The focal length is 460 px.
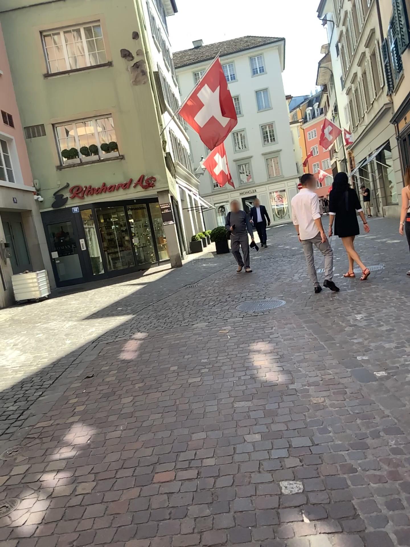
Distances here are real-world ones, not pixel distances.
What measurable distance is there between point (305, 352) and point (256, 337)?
0.77 meters

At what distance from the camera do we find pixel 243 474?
239cm

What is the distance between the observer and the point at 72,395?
410 cm

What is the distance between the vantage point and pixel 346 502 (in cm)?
206

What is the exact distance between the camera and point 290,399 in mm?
3229

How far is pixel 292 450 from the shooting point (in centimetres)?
255

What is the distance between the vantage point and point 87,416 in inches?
139

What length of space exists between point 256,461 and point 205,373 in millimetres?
1557

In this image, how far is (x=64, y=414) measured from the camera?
12.1 ft

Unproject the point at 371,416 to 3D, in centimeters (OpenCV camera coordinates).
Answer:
(102, 89, 280)

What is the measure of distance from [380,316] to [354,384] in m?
1.75

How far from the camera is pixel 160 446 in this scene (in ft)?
9.32

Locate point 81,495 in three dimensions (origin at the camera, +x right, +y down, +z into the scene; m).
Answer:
(-0.67, 1.20, 2.45)

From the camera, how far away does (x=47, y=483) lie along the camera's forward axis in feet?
8.73

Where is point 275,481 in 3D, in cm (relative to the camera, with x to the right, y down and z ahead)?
(35, 105, 229)

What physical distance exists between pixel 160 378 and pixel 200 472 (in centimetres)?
170
